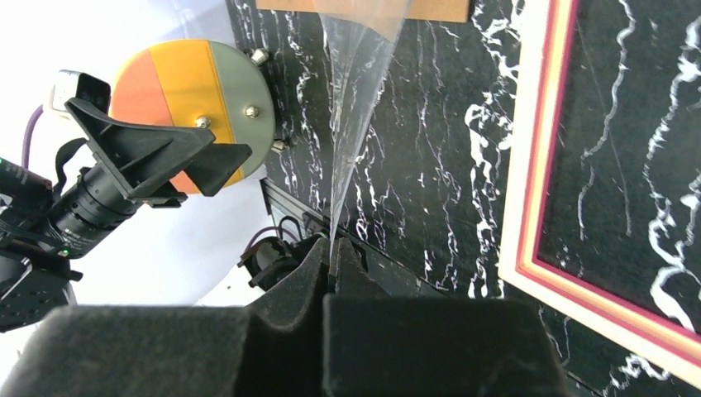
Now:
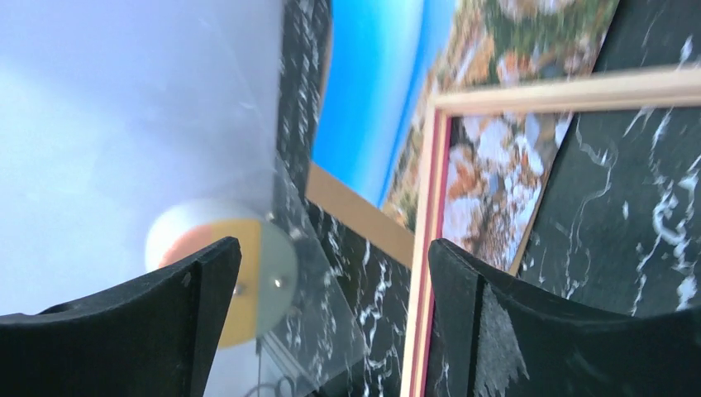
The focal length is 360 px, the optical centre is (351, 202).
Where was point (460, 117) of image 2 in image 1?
out of view
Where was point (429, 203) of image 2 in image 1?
out of view
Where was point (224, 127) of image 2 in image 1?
out of view
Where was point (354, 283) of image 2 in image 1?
[322, 78]
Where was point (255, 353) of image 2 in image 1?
[267, 213]
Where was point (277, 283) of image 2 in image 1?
[249, 113]
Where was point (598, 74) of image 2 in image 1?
out of view
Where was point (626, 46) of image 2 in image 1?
out of view
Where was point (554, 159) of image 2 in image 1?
out of view
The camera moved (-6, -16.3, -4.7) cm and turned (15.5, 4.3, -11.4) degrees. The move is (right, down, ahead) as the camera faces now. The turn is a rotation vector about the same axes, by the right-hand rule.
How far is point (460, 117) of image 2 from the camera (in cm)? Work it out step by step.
Same point in image 1: out of view, so can't triangulate
Depth ≈ 37.4 cm
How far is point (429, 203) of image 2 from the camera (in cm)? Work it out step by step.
Same point in image 1: out of view, so can't triangulate
Depth ≈ 39.4 cm
